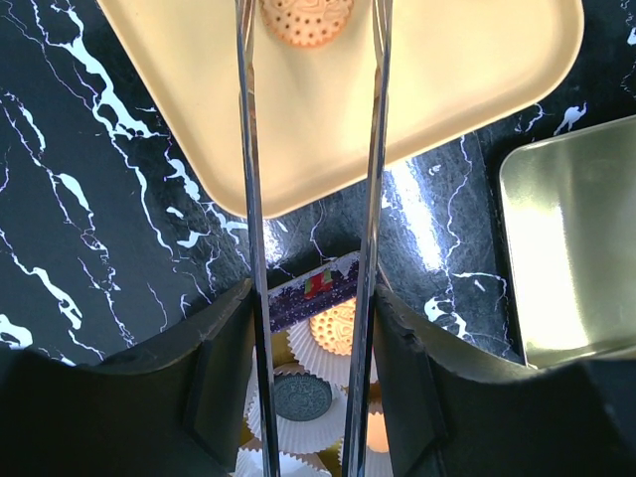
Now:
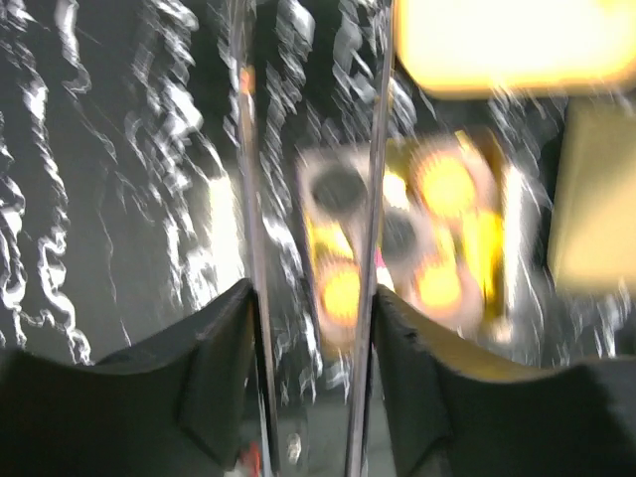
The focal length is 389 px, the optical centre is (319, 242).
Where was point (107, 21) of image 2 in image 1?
out of view
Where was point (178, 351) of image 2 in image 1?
on the gripper
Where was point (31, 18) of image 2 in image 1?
out of view
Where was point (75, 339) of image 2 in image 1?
out of view
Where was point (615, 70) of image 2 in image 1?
[538, 73]
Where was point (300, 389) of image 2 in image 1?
out of view
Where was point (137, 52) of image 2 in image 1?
out of view
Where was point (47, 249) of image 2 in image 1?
out of view
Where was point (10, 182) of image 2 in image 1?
out of view
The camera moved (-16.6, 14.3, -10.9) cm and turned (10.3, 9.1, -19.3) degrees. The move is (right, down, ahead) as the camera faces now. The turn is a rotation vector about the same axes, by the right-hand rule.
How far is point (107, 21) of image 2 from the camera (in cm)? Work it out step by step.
Match in image 1: out of view, so can't triangulate
Depth by eye ≈ 32.5 cm
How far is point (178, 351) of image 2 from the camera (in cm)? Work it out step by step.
Match in image 1: it moves with the camera, so can't triangulate
Depth by eye ≈ 7.9 cm
